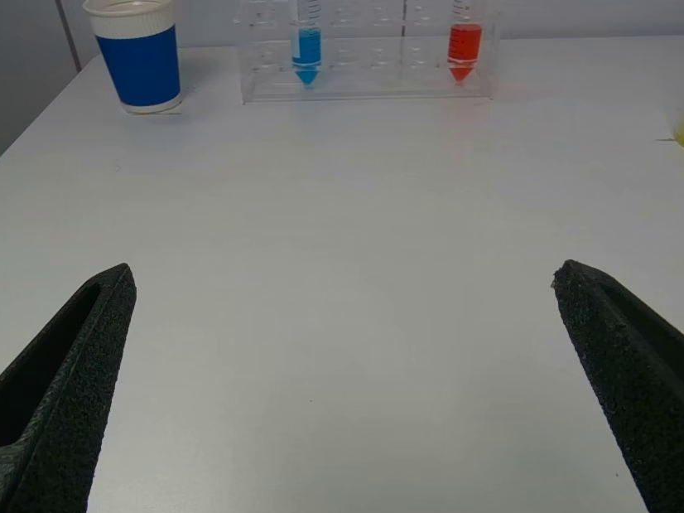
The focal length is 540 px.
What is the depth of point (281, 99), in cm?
51.4
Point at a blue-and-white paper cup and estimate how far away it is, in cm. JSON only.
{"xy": [136, 31], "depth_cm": 44.7}
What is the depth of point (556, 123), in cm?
45.4
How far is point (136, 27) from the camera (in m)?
0.45
